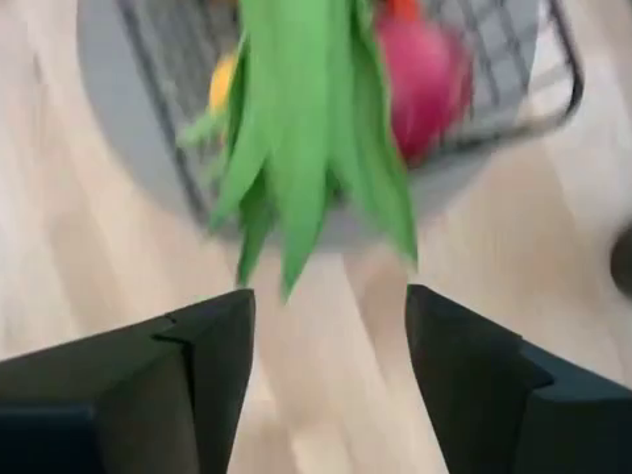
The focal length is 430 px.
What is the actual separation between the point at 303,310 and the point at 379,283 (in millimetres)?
67

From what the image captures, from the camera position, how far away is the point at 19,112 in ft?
1.110

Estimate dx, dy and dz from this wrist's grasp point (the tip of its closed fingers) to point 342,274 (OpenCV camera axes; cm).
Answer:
(2.0, 1.3, 24.8)

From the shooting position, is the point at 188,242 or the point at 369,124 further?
the point at 188,242

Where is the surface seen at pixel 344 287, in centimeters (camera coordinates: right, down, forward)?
(2.3, 4.2, 35.8)

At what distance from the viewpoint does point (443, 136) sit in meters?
0.244

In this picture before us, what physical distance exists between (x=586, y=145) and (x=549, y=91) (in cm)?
5.2

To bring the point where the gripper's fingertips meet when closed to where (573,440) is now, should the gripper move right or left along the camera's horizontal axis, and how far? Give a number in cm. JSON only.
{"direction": "right", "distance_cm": 2.8}

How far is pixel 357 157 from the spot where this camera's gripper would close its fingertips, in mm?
102

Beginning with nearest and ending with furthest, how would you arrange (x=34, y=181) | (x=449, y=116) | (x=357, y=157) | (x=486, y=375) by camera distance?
(x=486, y=375) < (x=357, y=157) < (x=449, y=116) < (x=34, y=181)

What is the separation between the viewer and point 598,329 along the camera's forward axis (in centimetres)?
36.6

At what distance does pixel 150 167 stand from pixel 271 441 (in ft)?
0.820

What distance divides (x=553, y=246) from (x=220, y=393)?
1.146 ft

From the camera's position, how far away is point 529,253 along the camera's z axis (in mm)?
361

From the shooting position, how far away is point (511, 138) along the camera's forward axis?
1.174 ft

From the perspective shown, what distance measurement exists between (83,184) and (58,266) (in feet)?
0.236

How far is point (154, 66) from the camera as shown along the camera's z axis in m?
0.342

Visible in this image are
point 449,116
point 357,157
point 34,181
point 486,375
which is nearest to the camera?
point 486,375

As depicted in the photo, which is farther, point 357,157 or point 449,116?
point 449,116

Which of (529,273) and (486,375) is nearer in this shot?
(486,375)

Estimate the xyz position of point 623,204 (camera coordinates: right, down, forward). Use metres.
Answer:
(0.246, -0.026, 0.364)

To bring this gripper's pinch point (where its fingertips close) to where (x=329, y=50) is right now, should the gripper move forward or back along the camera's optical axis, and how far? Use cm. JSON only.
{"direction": "forward", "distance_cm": 7.1}

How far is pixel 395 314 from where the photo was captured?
36.1cm

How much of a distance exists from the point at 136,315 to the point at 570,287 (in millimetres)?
358

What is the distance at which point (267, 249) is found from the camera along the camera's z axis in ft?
1.157

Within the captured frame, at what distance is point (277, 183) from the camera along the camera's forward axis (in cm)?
18.6

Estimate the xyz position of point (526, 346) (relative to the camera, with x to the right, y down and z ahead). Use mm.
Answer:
(34, 18, 73)
